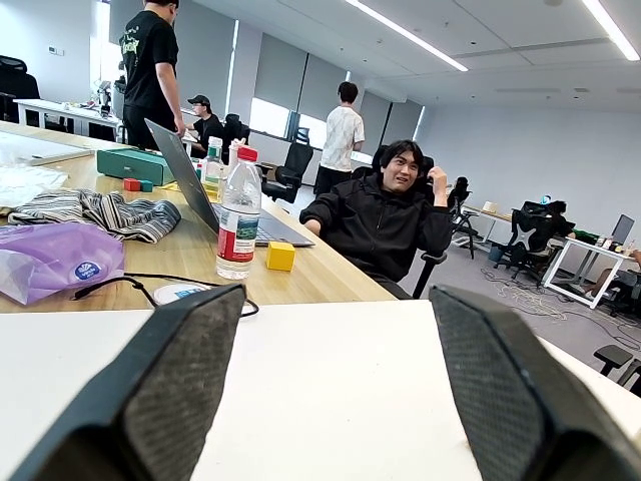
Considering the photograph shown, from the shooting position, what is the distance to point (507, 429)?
6.0 centimetres

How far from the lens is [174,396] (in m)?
0.061

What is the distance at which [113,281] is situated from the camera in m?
0.420

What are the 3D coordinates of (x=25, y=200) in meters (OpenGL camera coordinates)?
(-0.539, 0.113, -0.531)

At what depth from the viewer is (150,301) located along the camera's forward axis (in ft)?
1.350

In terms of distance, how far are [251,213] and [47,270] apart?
27.4cm

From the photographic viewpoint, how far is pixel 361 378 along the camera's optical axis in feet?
1.204

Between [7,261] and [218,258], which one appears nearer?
[7,261]

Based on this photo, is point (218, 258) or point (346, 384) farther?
point (218, 258)

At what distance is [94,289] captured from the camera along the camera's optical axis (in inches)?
15.94

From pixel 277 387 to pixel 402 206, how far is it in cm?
107.5

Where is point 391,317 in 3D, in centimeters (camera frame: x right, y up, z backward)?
(10.6, -9.2, -53.5)

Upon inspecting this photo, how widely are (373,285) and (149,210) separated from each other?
21.46 inches

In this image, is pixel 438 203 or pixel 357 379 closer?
pixel 357 379

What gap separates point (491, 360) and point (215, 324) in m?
0.065

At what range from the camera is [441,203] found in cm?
120.1

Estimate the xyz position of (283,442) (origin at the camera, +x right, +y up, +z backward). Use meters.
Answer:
(-0.041, -0.154, -0.264)

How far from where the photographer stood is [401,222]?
1.256 m

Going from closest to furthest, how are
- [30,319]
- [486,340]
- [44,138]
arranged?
[486,340], [30,319], [44,138]

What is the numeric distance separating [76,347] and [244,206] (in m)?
0.298

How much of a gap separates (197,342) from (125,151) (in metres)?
1.250

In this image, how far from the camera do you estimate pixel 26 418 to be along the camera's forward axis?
224mm

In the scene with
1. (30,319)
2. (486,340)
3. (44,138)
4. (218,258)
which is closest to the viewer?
(486,340)
